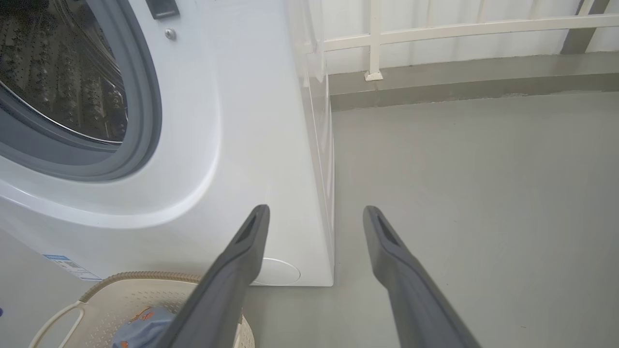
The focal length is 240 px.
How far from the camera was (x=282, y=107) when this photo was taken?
0.613 ft

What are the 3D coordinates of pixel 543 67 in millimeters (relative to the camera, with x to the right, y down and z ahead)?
(853, -389, 808)

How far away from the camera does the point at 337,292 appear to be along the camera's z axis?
41.9 centimetres

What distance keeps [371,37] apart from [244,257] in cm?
89.6

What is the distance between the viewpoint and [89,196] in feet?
1.033

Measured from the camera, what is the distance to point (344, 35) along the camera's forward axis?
0.813m

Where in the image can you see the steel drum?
[63,82]

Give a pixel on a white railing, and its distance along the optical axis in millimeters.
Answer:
[435,28], 764 millimeters

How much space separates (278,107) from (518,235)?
0.528 m

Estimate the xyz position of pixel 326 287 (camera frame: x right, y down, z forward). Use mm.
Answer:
(33, 207, 428)

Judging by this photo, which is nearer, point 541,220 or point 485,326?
point 485,326

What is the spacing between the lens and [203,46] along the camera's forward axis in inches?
6.78

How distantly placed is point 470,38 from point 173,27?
107.2 cm

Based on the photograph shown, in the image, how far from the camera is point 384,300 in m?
0.397

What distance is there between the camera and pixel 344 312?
15.46 inches

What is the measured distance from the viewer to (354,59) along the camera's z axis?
89.8cm

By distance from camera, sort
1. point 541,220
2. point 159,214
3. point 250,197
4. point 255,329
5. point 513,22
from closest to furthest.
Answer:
1. point 250,197
2. point 159,214
3. point 255,329
4. point 541,220
5. point 513,22

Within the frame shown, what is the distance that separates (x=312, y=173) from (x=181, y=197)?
7.08 inches

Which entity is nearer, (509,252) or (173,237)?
(173,237)
